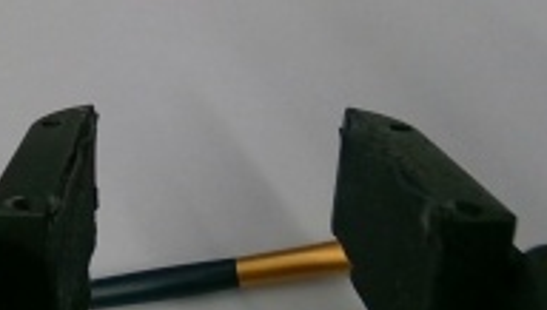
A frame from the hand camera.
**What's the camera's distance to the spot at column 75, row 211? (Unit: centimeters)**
Approximately 8.1 cm.

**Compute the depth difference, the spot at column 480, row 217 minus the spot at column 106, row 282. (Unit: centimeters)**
Approximately -8.1 cm.

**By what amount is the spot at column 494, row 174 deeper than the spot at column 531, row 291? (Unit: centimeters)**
Approximately 10.2 cm.

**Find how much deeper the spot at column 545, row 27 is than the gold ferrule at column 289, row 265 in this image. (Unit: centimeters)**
Approximately 3.6 cm.

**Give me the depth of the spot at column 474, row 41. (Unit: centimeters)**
Approximately 19.1 cm.

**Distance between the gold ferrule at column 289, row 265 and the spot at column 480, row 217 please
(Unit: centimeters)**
Approximately 8.6 cm.

